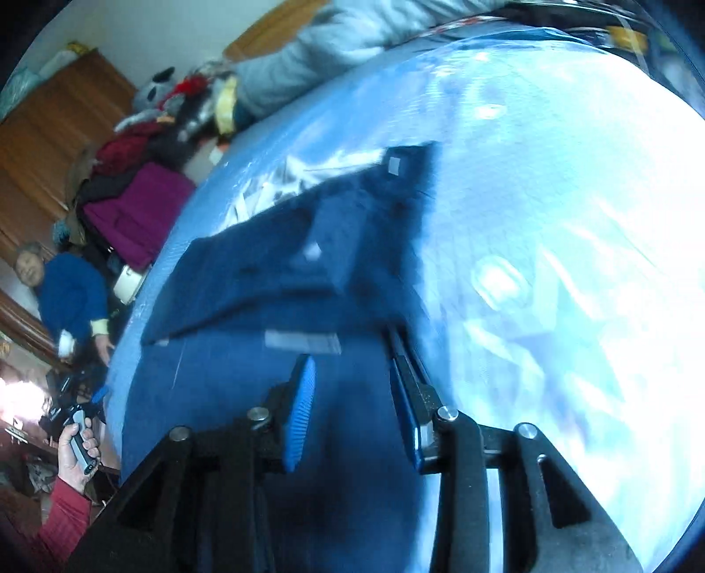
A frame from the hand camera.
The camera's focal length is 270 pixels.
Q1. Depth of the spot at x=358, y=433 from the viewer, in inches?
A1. Looks like 6.1 in.

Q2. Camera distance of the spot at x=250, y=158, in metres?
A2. I'd say 0.670 m.

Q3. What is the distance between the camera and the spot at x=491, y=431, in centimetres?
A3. Approximately 7.2 cm.

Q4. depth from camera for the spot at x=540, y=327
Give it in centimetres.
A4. 13.0 cm from the camera.

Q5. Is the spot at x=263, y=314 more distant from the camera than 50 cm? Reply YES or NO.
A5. NO

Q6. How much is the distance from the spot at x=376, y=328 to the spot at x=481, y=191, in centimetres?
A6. Close to 14.7 cm.

